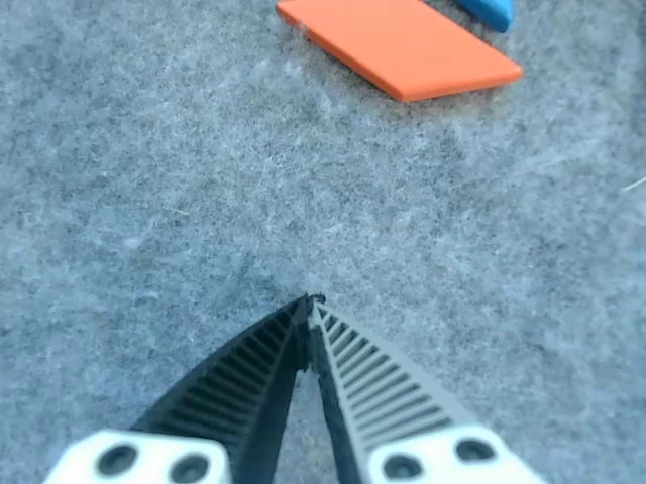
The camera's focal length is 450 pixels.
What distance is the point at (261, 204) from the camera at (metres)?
That's 0.142 m.
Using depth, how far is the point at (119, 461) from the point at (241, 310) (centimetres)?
My estimate is 7.0 cm.
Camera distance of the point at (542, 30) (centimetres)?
The point at (542, 30) sits about 13.8 cm away.
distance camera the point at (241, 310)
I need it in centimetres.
About 14.0 cm from the camera.
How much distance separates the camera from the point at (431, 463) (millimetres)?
The depth is 70 mm.
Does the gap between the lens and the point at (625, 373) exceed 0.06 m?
Yes
